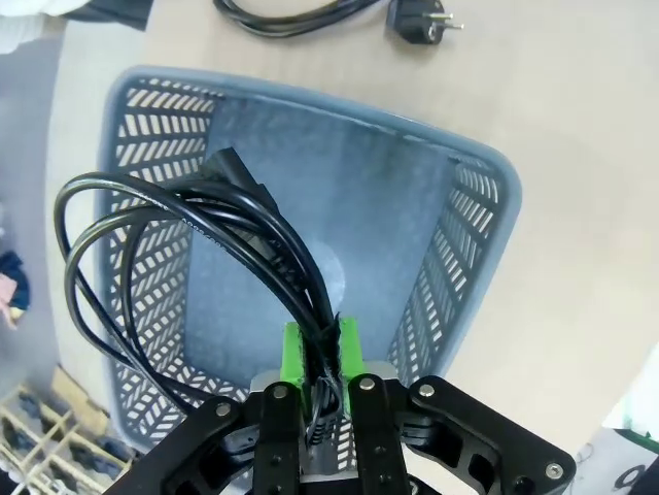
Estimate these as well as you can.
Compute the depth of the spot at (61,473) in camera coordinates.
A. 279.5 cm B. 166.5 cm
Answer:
B
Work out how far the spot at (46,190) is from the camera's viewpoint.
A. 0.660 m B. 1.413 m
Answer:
B
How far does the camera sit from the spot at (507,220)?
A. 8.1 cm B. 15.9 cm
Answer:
B
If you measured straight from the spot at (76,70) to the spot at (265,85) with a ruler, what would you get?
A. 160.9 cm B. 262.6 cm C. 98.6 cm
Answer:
A
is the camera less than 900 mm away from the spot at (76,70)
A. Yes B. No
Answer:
B
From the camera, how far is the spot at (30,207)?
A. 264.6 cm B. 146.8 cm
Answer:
B
